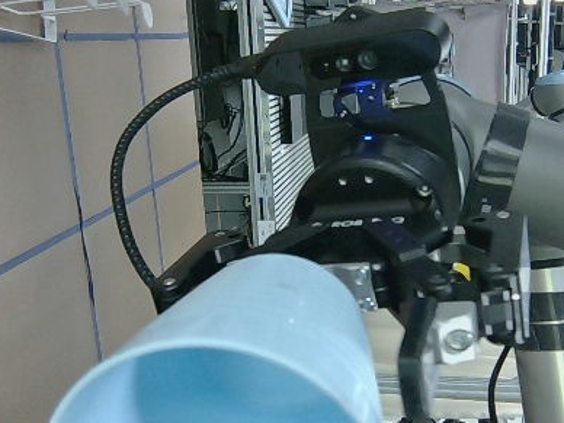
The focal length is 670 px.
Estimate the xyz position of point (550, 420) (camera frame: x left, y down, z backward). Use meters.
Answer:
(-0.202, 0.158, -0.491)

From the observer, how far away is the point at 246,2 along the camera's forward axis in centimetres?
173.6

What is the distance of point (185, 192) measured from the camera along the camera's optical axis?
1.266 meters

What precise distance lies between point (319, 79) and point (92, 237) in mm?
701

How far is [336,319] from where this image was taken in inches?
6.96

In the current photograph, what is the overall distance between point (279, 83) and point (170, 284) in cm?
10.1

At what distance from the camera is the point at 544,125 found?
0.394 m

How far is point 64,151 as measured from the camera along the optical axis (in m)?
0.869

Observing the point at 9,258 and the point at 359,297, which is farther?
the point at 9,258

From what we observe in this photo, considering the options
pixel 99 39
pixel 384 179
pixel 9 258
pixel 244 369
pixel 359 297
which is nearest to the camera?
pixel 244 369

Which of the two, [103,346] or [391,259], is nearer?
[391,259]

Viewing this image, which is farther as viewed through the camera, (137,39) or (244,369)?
(137,39)

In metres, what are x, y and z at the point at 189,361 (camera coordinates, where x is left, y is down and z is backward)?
(0.028, 0.045, -0.204)

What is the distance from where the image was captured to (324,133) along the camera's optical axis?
31.6 cm

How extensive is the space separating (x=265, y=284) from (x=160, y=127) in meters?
1.012

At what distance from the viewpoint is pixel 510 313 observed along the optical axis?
0.227 metres

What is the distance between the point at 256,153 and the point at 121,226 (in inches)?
60.52

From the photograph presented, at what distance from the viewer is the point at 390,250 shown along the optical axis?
25.4cm

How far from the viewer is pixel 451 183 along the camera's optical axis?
12.26 inches

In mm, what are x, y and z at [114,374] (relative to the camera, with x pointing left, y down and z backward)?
(41, 40, -169)

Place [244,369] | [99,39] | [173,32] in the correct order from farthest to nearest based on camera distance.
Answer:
[173,32] → [99,39] → [244,369]

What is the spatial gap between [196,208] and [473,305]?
1131mm

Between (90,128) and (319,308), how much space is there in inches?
31.94
